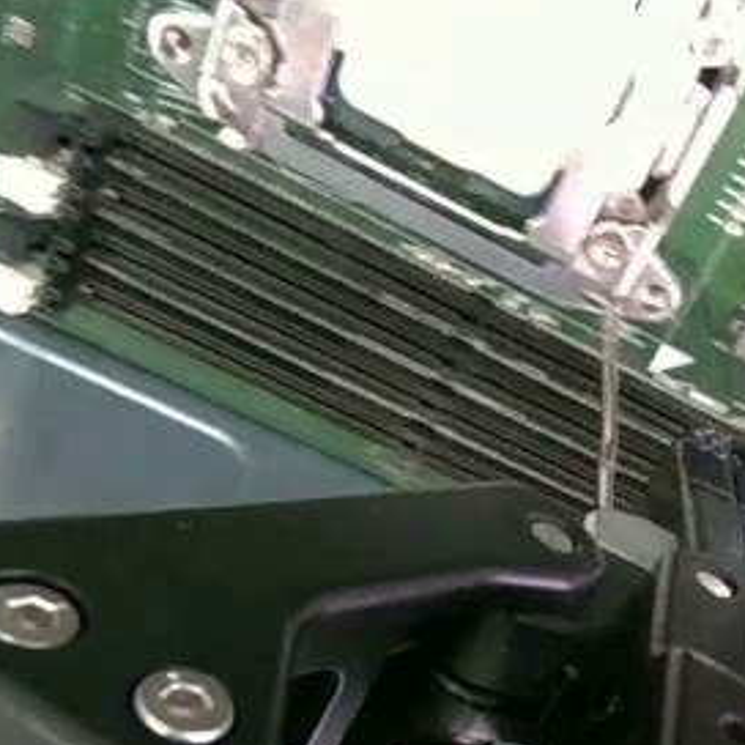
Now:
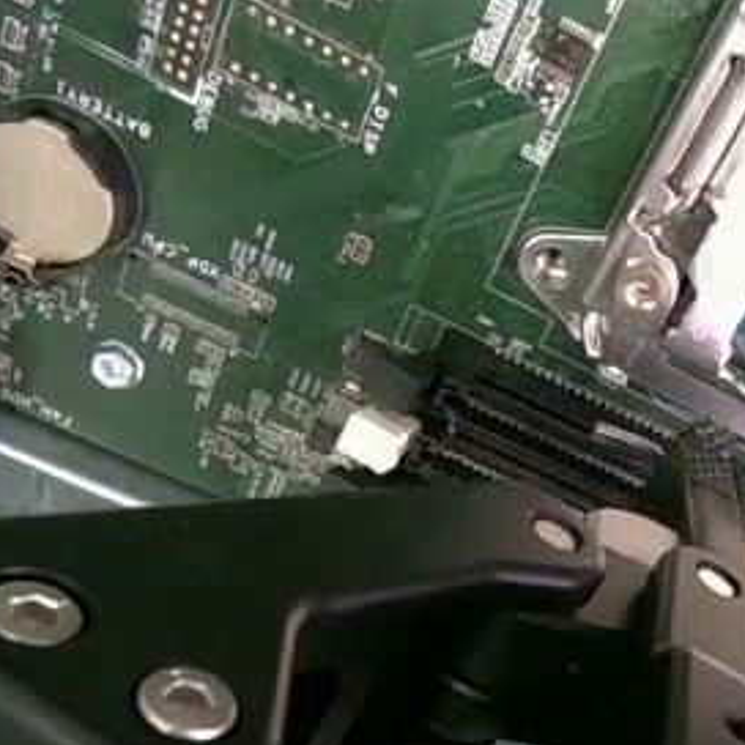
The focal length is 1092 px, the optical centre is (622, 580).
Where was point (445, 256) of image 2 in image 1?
[90, 37]
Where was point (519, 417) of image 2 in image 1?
[169, 184]
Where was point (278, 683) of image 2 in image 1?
on the gripper
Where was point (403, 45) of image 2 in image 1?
out of view
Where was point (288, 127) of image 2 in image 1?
out of view
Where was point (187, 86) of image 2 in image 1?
out of view
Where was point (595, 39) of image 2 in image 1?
out of view
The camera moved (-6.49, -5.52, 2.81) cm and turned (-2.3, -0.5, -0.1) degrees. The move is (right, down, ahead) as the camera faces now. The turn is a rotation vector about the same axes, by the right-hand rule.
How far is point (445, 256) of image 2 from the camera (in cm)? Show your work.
In image 1: (90, 37)
Lens distortion: too large to triangulate
Depth by eye ~ 15.4 cm
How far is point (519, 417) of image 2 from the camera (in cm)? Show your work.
In image 1: (169, 184)
Lens distortion: small
Without the rotation = (169, 184) rotated by (2.3, 0.5, 0.1) degrees = (174, 134)
Disparity in x = 174 - 519 = -345 px
Pixels from centre = 174 - 622 = -448 px
Depth = (focal length * move right - pixels from centre * move ahead) / disparity = (1092 * (-6.49) - (-448) * 2.81) / (-345) = (-7087.08 - (-1258.88)) / (-345) = -5828.2 / (-345) = 16.9 cm
